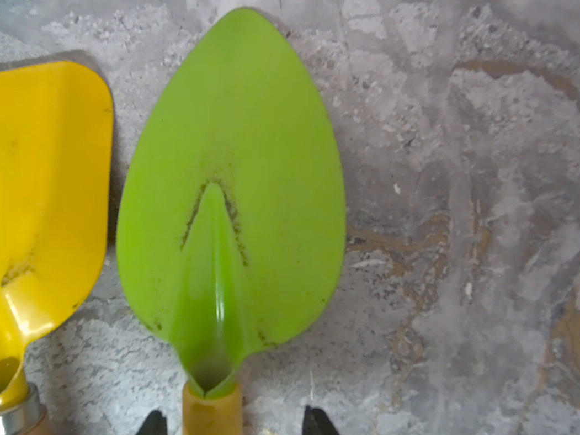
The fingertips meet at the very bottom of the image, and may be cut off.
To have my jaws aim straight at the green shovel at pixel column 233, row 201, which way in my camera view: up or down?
Up.

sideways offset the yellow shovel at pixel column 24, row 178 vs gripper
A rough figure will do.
Left: 3 inches.

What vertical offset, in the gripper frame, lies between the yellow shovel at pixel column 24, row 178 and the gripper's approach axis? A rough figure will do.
Up: 2 inches.

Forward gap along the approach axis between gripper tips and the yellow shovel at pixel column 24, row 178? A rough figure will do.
2 inches.

